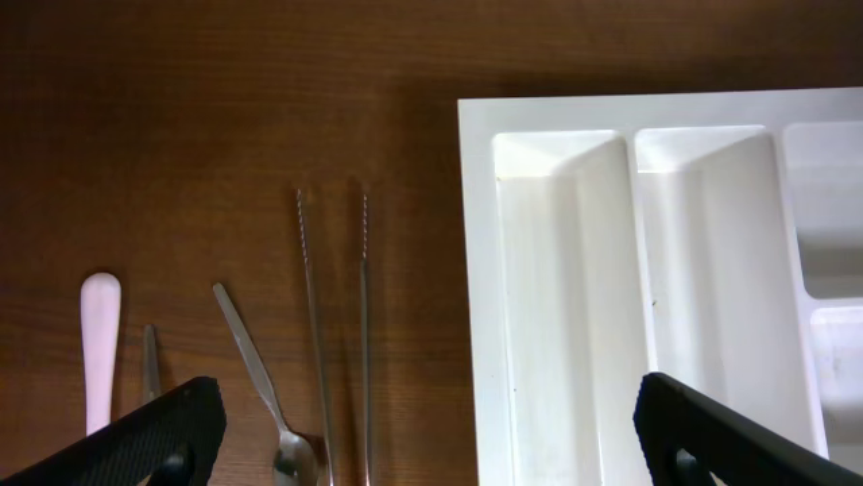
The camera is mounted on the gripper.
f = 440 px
Suppose I mirror this picture across its horizontal axis. Would the spoon at (294, 463) then appear on the left or right?
left
If you cropped rows off the bottom of the photo one at a time, which of the spoon at (294, 463) or the thin utensil at (306, 257) would disappear first?
the spoon
